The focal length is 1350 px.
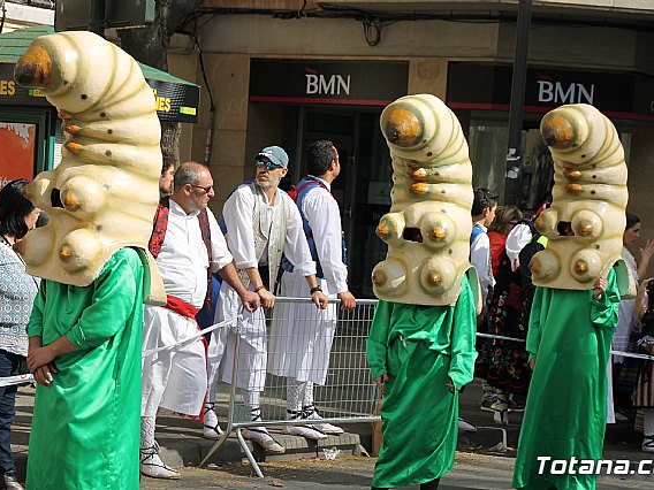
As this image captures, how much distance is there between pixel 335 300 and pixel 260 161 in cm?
105

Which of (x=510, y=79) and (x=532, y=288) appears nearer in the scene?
(x=532, y=288)

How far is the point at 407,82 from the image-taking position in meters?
17.2

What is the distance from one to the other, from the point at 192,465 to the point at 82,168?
313 centimetres

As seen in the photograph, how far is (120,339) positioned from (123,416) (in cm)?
35

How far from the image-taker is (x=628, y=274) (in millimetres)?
8175

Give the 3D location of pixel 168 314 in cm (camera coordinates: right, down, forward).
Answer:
(-93, 41, 796)

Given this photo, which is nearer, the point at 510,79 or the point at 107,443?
the point at 107,443

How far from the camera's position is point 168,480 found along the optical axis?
8.12 metres

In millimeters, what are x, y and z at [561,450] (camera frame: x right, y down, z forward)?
(1376, 1207, 7891)

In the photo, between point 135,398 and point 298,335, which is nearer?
point 135,398

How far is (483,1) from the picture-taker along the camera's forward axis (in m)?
15.8

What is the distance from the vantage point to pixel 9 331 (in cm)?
715

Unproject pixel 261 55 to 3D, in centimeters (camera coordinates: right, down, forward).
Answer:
(-86, -251, 1784)

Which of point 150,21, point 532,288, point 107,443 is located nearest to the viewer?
point 107,443

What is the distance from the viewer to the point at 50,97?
6.01 m

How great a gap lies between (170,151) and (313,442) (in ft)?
13.2

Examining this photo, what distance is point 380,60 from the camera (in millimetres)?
17353

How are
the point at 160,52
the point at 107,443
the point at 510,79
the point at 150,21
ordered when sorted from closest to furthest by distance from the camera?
the point at 107,443 < the point at 150,21 < the point at 160,52 < the point at 510,79

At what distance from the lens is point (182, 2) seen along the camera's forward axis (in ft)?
43.6

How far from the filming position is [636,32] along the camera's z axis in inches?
664

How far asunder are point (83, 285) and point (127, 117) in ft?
2.61

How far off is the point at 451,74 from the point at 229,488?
9736 mm
